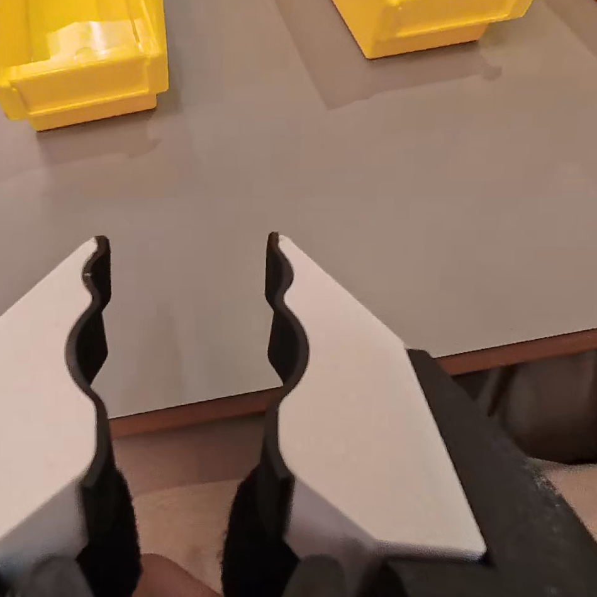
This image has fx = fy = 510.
<question>For my depth test, please say which of pixel column 94, row 500 and pixel column 66, row 17 is the farther object.</question>
<answer>Pixel column 66, row 17 is the more distant one.</answer>
<question>How much extra distance from the camera does pixel column 280, row 69 have compared with pixel column 524, row 518? Answer in cm. Round it.</question>
<answer>My estimate is 27 cm.</answer>
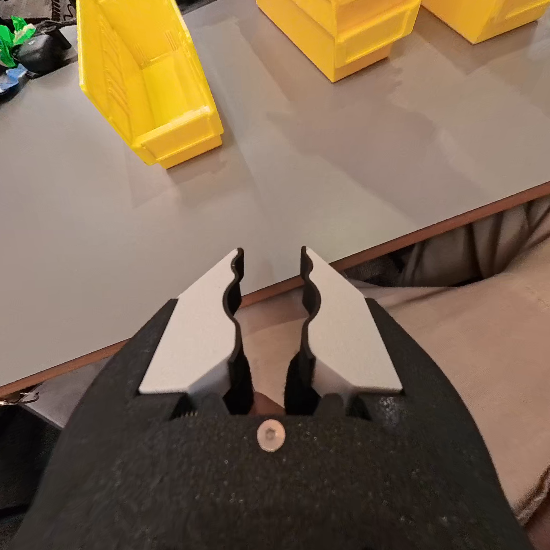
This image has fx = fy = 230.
<question>For my depth test, please say which of the single yellow bin at pixel column 149, row 89 and the grey table at pixel column 267, row 178 is the farther object.</question>
<answer>The single yellow bin is the more distant one.</answer>
<question>How much extra distance from the camera does pixel column 56, row 33 have compared with pixel column 348, row 59? Answer in cm. Round it.</question>
<answer>My estimate is 19 cm.</answer>
